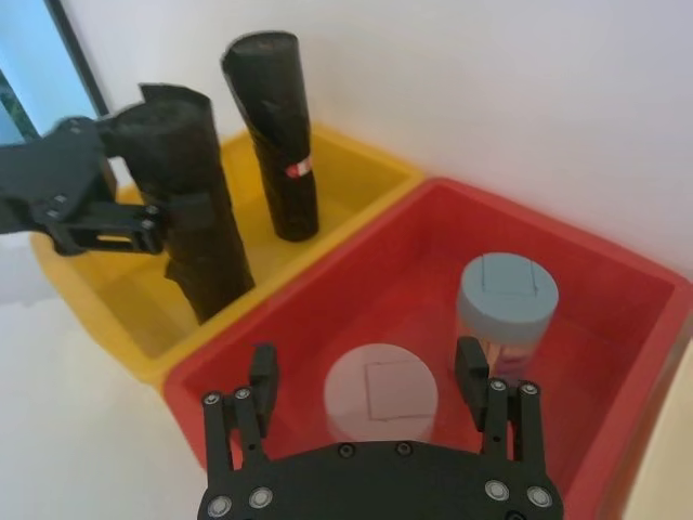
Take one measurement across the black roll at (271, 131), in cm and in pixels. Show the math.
Real span ≈ 15.8 cm
Opposite edges: (257, 32), (286, 238)
Apparent span = √((286 − 257)² + (238 − 32)²) = 208 px
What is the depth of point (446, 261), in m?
0.339
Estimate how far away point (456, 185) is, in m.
0.309
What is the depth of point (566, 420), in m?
0.242
